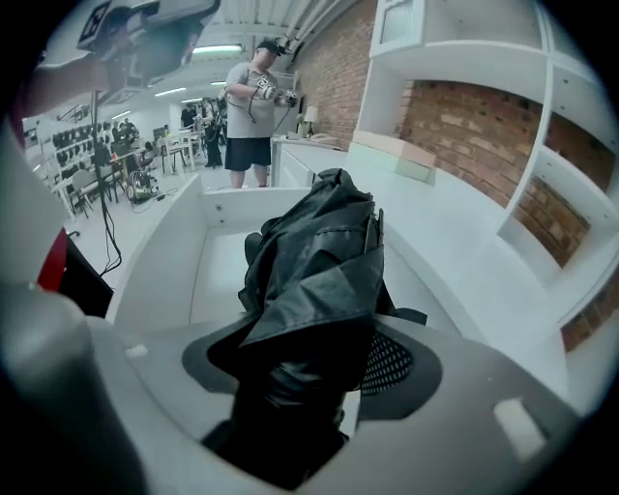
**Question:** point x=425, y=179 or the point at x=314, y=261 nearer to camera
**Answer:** point at x=314, y=261

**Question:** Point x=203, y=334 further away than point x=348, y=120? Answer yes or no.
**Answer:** no

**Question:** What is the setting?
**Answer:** It is a large indoor workspace with white furniture and brick walls.

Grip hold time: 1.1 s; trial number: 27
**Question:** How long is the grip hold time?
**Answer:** 1.1 s

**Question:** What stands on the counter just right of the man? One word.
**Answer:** Lamp

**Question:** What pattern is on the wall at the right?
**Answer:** Reddish-brown brickwork

